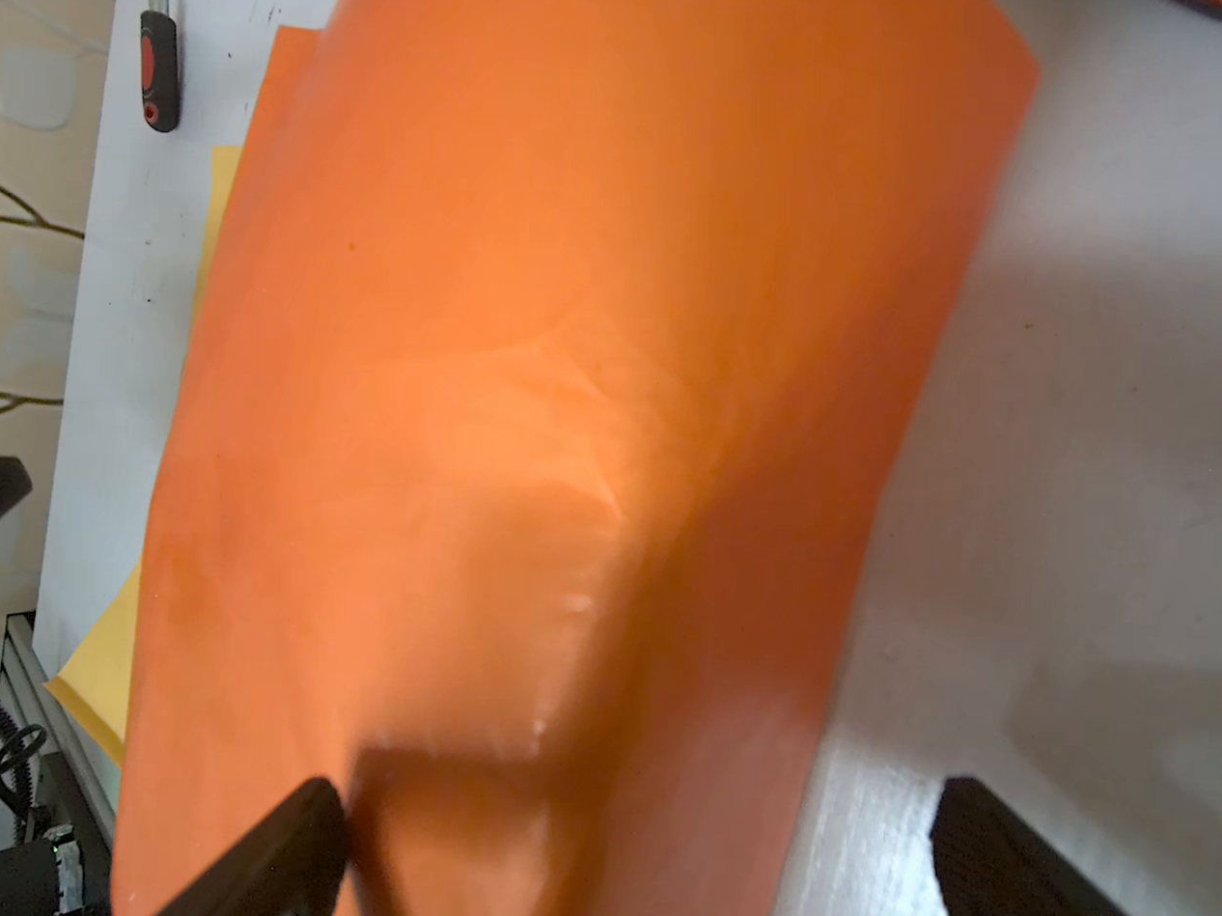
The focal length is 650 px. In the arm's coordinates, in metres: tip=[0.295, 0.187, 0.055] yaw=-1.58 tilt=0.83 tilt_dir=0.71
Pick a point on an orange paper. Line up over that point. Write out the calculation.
Orange paper: pixel (618, 178)
Spot straight below the gripper: (635, 814)
Error right in the image ≈ 0.018 m (as if seen from straight overhead; perspective puts the point's pixel left of the landing spot)
Error up in the image ≈ 0.073 m
Image right, in the arm's axes = (cos(yaw), sin(yaw)) = (cos(-1.58), sin(-1.58)) = (-0.009, -1.000)
Image up, in the arm's axes = (-sin(yaw), cos(yaw)) = (1.000, -0.009)
Move = error right × image right + error up × image up = 0.018 × (-0.009, -1.000) + 0.073 × (1.000, -0.009) = (0.073, -0.019) m
New position = tip + move = (0.295, 0.187) + (0.073, -0.019) = (0.368, 0.168) m
Length of the move = √(0.073² + (-0.019)²) = 0.075 m
Lined up before moving (within 0.02 m)? 0.075 ≥ 0.02, so no
